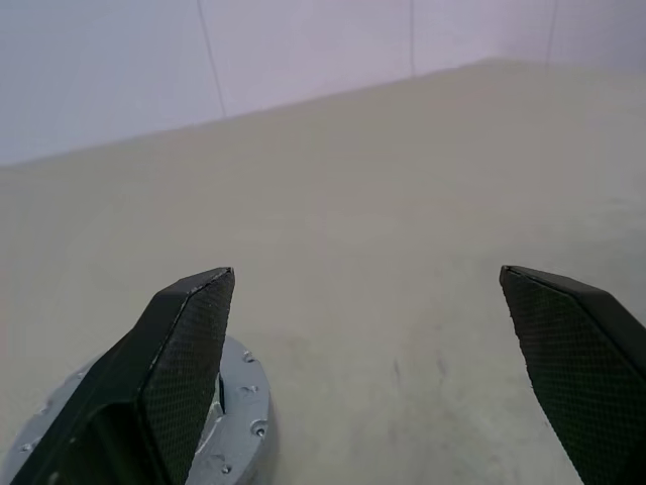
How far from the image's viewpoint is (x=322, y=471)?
0.484 ft

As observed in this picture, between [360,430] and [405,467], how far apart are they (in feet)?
0.07

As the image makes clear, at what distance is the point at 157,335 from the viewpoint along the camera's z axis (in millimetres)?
65

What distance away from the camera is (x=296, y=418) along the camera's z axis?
167mm

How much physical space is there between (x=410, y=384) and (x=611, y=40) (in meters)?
0.99

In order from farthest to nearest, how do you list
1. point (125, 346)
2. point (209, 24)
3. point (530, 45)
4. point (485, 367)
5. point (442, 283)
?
point (530, 45) → point (209, 24) → point (442, 283) → point (485, 367) → point (125, 346)

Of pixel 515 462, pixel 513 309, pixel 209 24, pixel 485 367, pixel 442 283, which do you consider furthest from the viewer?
pixel 209 24

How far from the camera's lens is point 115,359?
0.201 ft

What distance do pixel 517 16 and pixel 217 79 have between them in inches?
24.37

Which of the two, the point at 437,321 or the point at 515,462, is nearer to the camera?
the point at 515,462

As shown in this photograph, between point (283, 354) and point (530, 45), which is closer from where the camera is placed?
point (283, 354)

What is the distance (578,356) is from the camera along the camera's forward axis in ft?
0.23

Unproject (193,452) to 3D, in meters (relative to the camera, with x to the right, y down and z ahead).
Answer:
(-0.024, 0.038, 0.072)

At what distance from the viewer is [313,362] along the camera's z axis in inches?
7.57

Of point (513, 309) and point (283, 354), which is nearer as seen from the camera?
point (513, 309)

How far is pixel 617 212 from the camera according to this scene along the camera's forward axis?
0.27 metres

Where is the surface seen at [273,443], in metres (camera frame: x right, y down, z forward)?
(-0.021, 0.080, 0.158)

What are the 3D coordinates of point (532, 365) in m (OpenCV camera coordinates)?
(0.046, 0.027, 0.087)

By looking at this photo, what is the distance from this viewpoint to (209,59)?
565 mm

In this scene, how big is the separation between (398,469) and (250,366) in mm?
72

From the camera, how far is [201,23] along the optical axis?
54.0cm

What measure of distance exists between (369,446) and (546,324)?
0.10 m

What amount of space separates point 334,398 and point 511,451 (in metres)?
0.07
